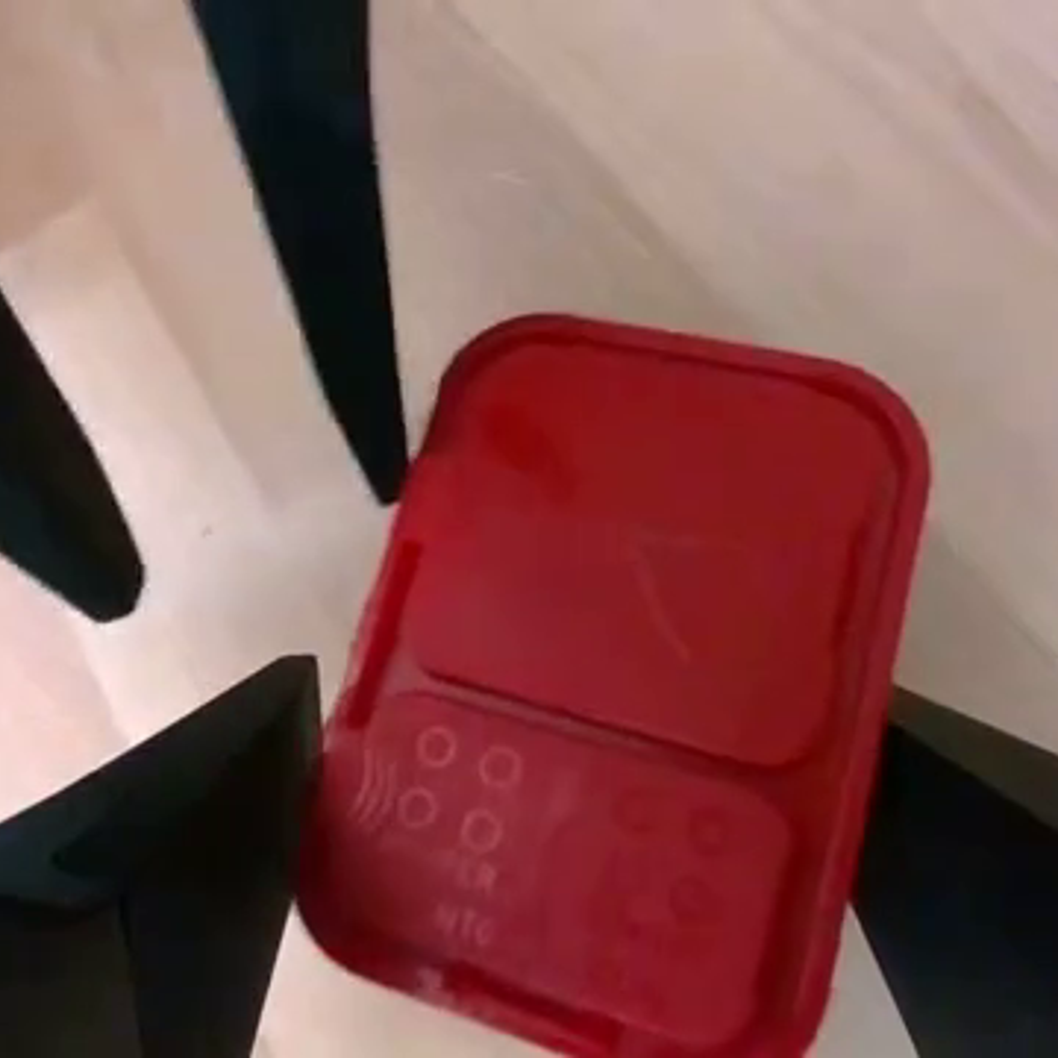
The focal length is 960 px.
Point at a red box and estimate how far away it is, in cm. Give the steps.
Pixel: (606, 724)
Edge pixels: (360, 639), (876, 742)
Span in pixels = sqrt((876 - 360)**2 + (742 - 639)**2) = 526 px
Physical span ~ 4.7 cm
Distance from the camera = focal length * physical span / span in pixels = 960 * 4.7 / 526 = 8.6 cm
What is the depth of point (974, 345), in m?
0.176
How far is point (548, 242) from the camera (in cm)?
20.3
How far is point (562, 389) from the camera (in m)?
0.095
